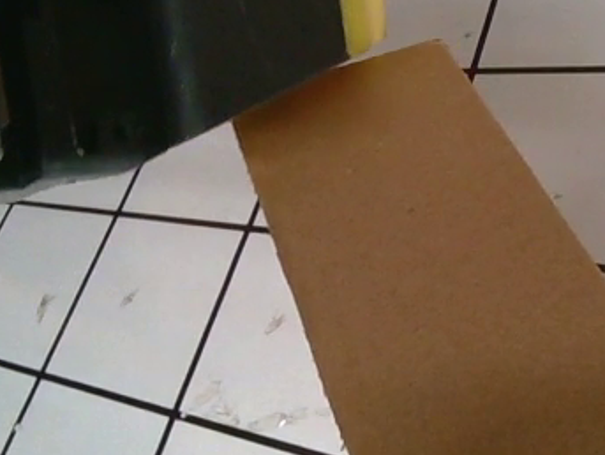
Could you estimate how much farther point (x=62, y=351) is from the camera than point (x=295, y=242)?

27.2 centimetres

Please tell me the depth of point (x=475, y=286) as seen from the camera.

11.3 centimetres

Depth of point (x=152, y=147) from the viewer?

12.0 centimetres

